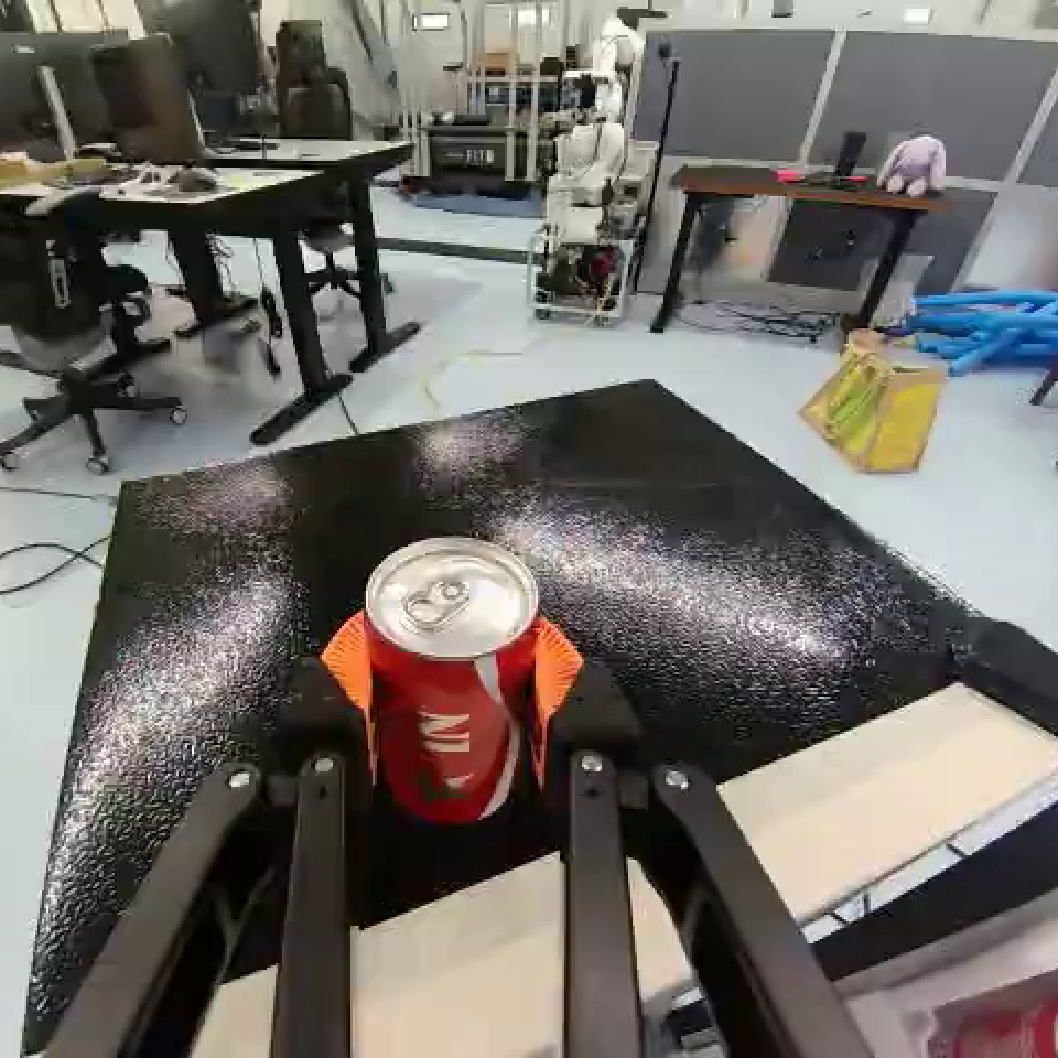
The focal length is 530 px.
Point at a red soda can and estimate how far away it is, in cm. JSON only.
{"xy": [450, 600], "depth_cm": 16.4}
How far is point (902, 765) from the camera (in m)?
0.224
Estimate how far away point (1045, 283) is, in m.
2.419
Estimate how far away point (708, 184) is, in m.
2.345
